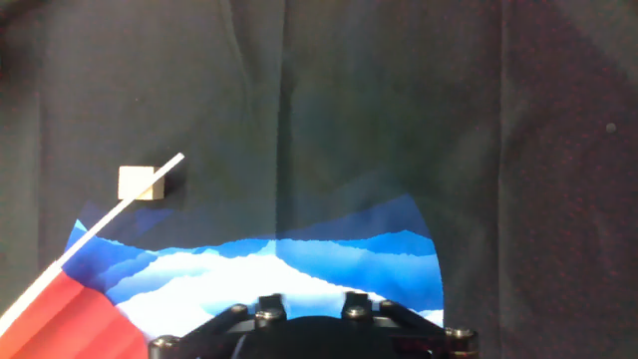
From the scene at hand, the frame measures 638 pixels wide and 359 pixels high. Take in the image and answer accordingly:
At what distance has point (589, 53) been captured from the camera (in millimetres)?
426

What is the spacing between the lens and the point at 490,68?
426 millimetres

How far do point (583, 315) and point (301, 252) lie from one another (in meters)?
0.267

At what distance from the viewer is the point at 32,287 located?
420 mm

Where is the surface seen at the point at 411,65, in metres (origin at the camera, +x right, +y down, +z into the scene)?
(0.085, -0.104, 0.427)

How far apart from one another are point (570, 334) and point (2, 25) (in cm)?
60.8

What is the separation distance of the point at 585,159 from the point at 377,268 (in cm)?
22.0

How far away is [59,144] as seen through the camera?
428mm

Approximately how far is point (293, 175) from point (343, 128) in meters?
0.065

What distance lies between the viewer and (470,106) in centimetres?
42.5

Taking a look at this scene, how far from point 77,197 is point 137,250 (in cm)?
7.5

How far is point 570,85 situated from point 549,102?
2.5 centimetres

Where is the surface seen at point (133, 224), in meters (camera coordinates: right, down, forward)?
(-0.177, 0.046, 0.425)

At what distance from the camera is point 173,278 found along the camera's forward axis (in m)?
0.422

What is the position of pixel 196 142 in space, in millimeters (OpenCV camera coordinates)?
(-118, -31, 427)

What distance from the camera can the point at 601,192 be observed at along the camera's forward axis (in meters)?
0.421

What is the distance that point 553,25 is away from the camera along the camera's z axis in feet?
1.400

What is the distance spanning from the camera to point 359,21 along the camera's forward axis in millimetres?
429
